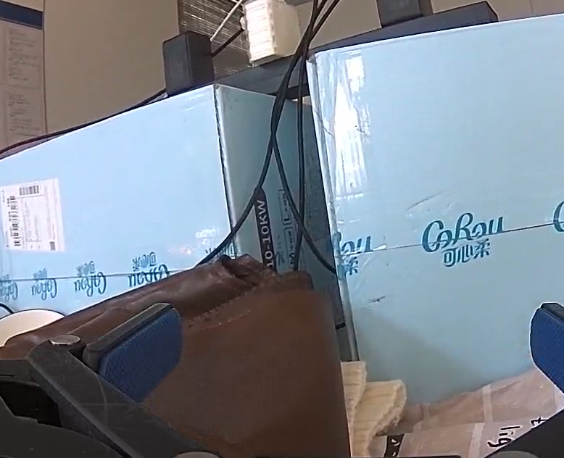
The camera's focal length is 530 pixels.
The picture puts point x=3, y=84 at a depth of 212 centimetres.
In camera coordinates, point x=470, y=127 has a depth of 32 centimetres.
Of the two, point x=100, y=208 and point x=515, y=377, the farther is point x=100, y=208.
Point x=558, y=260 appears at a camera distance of 31 centimetres.
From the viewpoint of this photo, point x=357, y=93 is 34 centimetres away.
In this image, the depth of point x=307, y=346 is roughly 30 centimetres.
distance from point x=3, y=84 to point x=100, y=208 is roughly 207 centimetres
